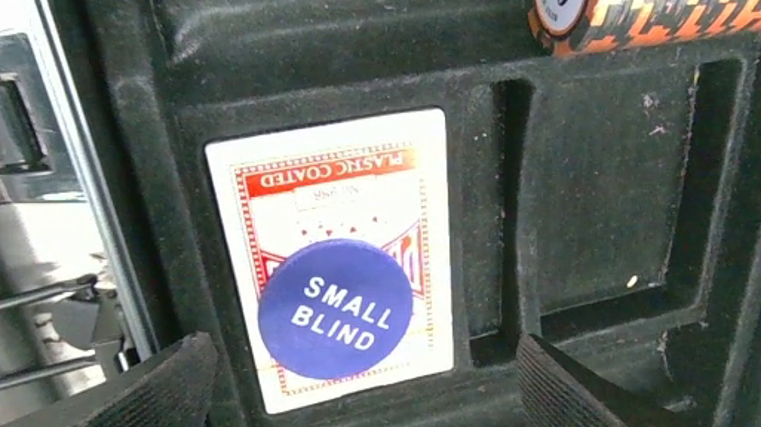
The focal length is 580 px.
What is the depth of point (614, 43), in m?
0.152
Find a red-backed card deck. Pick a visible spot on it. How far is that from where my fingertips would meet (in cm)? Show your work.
Where the fingertips would meet: pixel (364, 346), depth ≈ 14.9 cm
Red-backed card deck: pixel (300, 206), depth ≈ 16.1 cm
Forward = object depth - fingertip depth = 16.1 - 14.9 = 1.2 cm
Right of the fingertips ≈ -1.8 cm
Down from the fingertips ≈ -3.7 cm
Total distance = √(forward² + right² + down²) = √(1.2² + (-1.8)² + (-3.7)²) = 4.3 cm
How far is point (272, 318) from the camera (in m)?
0.172
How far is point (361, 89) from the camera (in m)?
0.153
